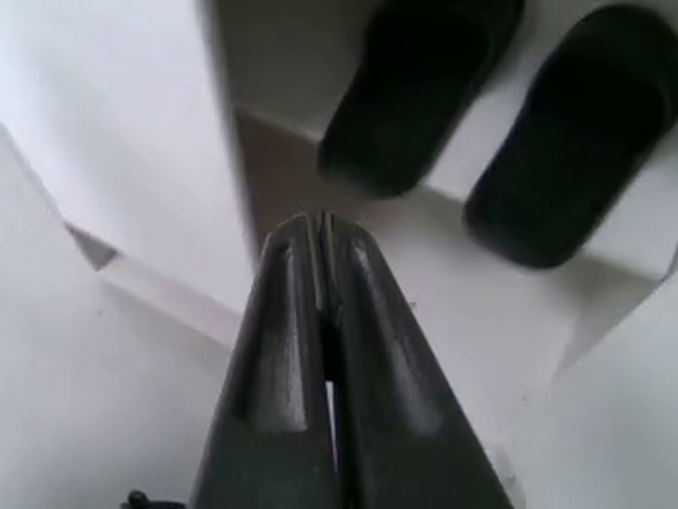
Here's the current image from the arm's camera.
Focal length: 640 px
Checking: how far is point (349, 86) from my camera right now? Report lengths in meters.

0.431 m

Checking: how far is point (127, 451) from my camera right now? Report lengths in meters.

0.657 m

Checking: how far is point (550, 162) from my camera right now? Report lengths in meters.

0.373 m

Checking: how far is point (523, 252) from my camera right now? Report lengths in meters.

0.357 m

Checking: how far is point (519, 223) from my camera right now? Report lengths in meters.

0.361 m

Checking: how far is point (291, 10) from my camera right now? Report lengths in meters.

0.471 m

